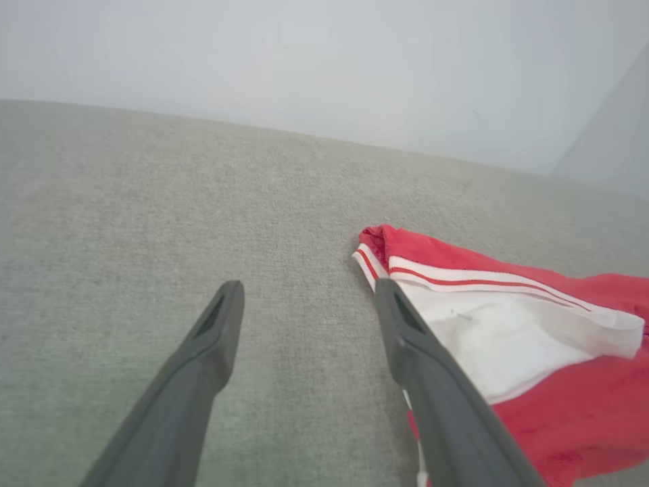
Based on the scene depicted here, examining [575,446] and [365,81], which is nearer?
[575,446]

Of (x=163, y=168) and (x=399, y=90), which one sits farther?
(x=399, y=90)

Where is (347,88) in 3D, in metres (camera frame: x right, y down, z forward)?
(0.037, -0.251, 0.516)

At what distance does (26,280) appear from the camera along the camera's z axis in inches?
6.58

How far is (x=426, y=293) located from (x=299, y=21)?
42.9 cm

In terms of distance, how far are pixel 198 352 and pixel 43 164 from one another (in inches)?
10.26

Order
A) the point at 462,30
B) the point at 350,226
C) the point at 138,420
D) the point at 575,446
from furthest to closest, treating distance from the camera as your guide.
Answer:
1. the point at 462,30
2. the point at 350,226
3. the point at 575,446
4. the point at 138,420

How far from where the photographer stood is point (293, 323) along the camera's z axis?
0.601 ft

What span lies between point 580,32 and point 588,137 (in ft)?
0.730

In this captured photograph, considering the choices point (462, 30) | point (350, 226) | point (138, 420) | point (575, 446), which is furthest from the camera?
point (462, 30)

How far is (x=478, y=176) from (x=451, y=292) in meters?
0.233

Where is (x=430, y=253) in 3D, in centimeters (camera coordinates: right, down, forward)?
(7.0, 0.6, 21.5)

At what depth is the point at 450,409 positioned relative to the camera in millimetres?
64

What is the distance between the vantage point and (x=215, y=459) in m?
0.135

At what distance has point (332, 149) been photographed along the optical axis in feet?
1.148

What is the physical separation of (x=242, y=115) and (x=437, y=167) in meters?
0.319

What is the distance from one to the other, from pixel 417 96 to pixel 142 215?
49.1 cm

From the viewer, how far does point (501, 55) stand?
0.523 metres

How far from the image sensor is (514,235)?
0.987ft

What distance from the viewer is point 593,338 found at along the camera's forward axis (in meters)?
0.178

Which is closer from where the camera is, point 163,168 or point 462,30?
point 163,168

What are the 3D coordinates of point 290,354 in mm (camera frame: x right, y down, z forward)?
(-18, 57, 171)

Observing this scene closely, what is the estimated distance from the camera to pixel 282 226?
0.236m
